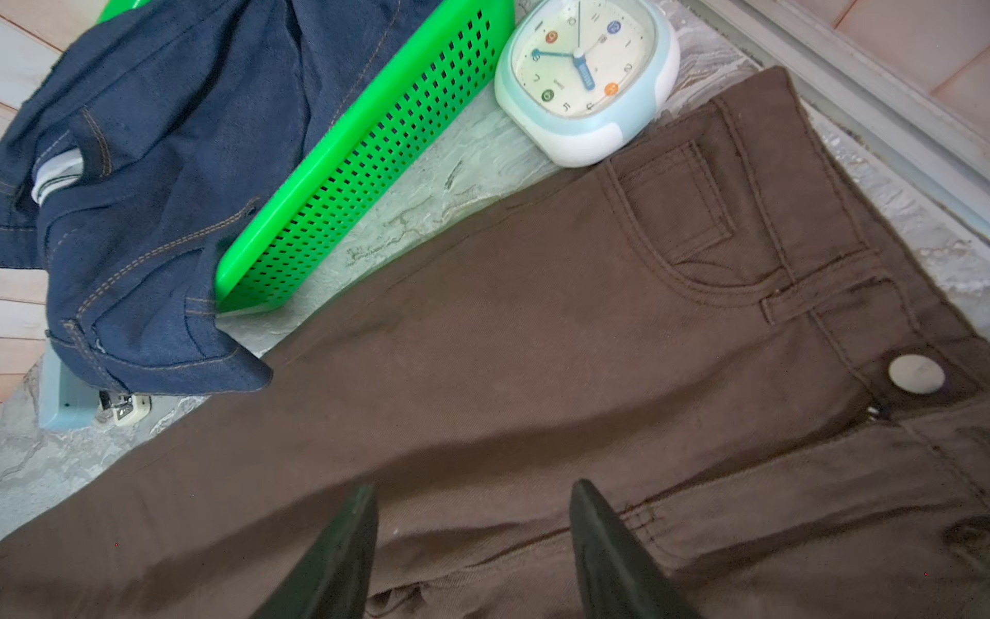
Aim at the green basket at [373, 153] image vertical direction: up
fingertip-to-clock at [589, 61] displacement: right 2.9 inches, then up 4.6 inches, then forward 7.4 inches
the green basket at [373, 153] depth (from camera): 8.8 inches
